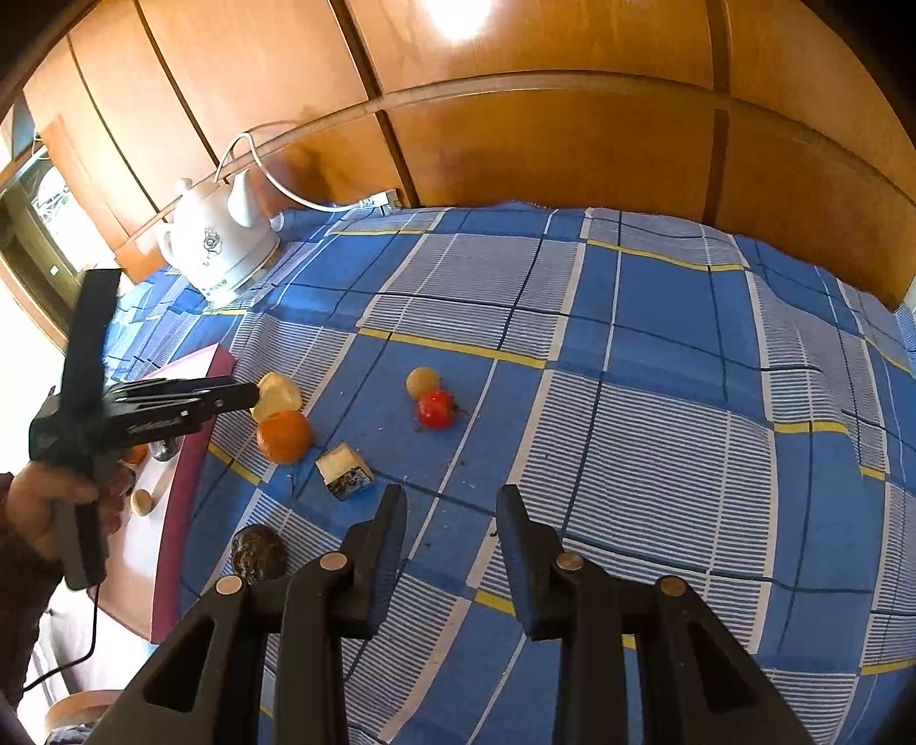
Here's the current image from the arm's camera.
**Question:** Grasp planning: width of the red fruit located at (437, 410)?
(A) 4.7 cm (B) 1.4 cm (C) 8.6 cm (D) 2.5 cm
**Answer:** (D) 2.5 cm

**Question:** Along the viewing direction, how far away is the red fruit located at (437, 410)?
(A) 22.1 cm (B) 13.3 cm (C) 36.5 cm
**Answer:** (A) 22.1 cm

